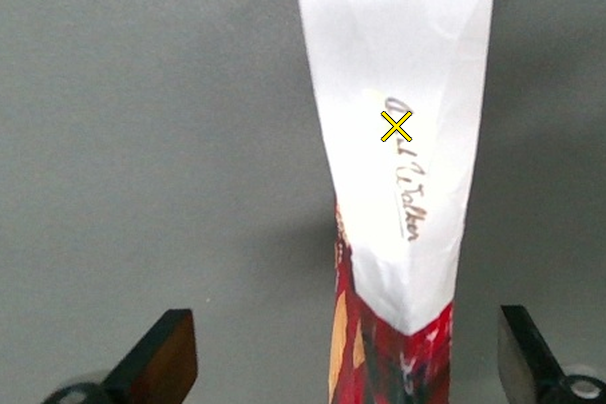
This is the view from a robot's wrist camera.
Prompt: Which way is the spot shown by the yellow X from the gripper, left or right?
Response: Right.

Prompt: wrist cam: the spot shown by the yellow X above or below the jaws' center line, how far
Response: Up by 66 mm.

